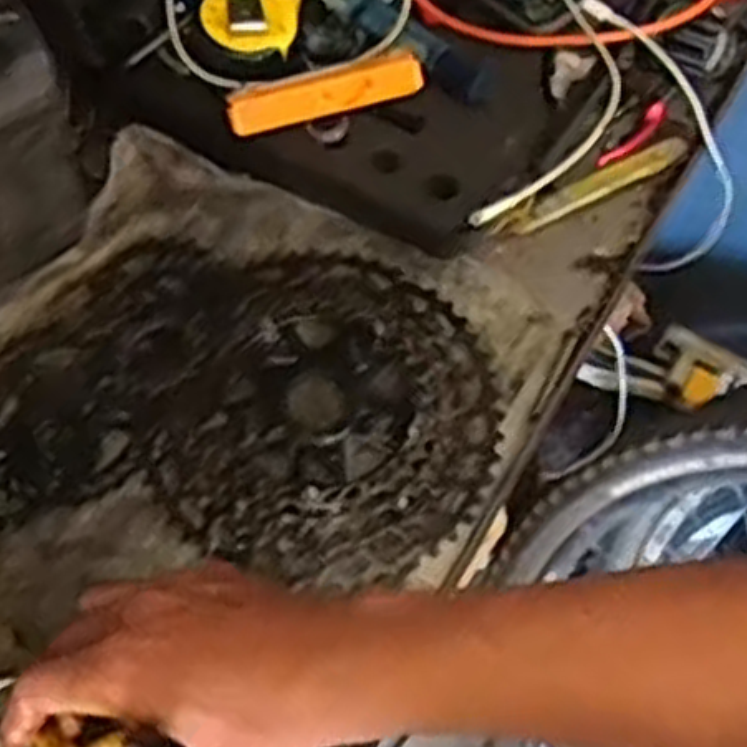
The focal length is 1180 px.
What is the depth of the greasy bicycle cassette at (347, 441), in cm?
64.3
